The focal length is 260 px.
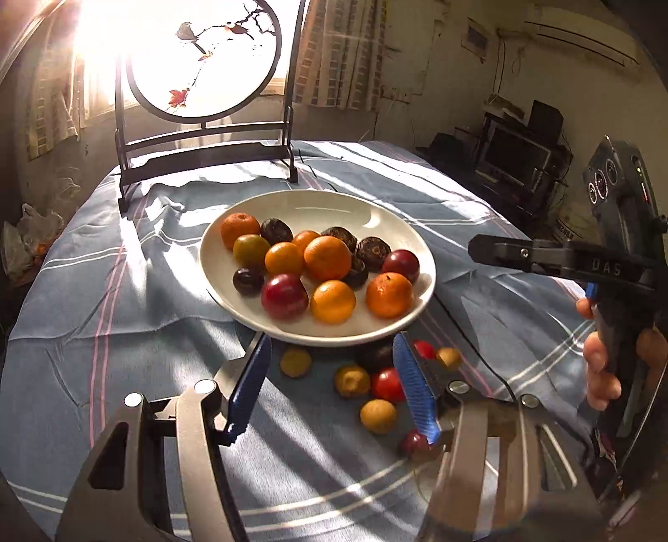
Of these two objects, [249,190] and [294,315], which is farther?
[249,190]

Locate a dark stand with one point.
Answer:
(204, 62)

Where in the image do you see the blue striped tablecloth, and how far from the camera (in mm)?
(125, 334), 182 mm

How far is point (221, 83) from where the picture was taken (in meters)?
0.35

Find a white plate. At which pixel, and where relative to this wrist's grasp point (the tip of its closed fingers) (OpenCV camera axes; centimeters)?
[376, 221], offset (6.4, -10.9, 22.7)

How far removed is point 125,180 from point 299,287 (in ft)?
1.46

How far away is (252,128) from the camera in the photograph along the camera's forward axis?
1.431 feet

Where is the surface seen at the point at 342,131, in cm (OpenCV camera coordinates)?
(5.4, -70.5, 112.8)

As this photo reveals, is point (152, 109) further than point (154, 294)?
Yes

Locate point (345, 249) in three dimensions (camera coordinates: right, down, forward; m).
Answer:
(0.014, -0.023, 0.243)

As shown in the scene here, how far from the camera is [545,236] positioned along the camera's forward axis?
1.01 metres

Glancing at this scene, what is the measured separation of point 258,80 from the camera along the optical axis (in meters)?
0.39

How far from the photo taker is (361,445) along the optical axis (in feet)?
0.50

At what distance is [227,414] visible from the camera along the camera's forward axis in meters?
0.07

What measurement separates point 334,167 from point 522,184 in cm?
126.7

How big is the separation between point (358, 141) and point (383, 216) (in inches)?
40.88

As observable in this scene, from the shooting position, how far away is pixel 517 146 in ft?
3.64

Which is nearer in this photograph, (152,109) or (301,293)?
(301,293)

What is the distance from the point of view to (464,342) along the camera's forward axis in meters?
0.24

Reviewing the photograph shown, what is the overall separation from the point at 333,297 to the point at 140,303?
0.651 feet
